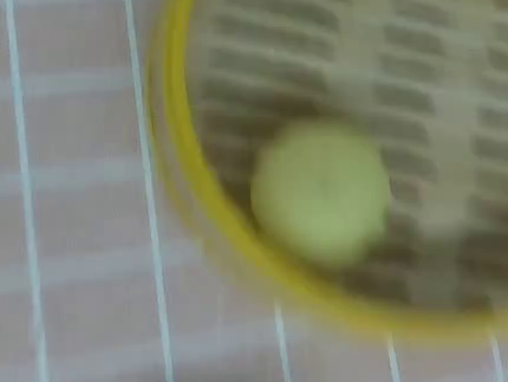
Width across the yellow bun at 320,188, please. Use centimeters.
about 5.5 cm
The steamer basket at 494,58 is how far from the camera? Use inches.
about 18.4 in
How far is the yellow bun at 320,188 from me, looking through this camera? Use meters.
about 0.399 m
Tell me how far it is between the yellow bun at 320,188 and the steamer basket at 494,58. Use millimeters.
about 113 mm
